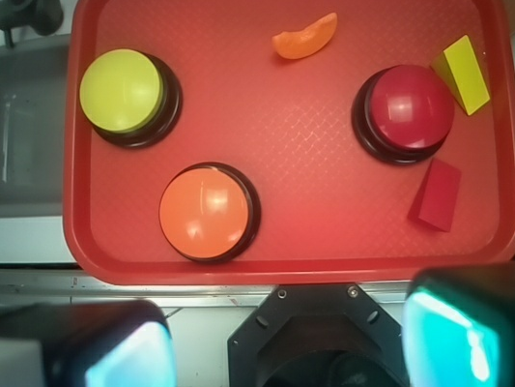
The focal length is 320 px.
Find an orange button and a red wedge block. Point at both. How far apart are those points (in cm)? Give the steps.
Orange button: pixel (204, 212), depth ≈ 24.7 cm
Red wedge block: pixel (436, 193), depth ≈ 28.0 cm
Gap across the image ≈ 19.6 cm
Depth gap = 28.0 − 24.7 = 3.3 cm
Total distance = √(gap across the image² + depth gap²) = √(19.6² + 3.3²) = 19.9 cm
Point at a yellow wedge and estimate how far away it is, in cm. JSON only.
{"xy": [462, 73], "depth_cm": 27.8}
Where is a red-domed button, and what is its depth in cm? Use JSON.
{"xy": [407, 110], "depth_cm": 25.8}
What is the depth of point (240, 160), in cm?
28.8
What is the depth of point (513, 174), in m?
0.285
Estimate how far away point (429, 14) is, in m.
0.300
